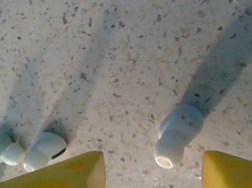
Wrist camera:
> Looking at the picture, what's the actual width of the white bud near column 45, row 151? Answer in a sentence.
I'd estimate 1.2 cm.
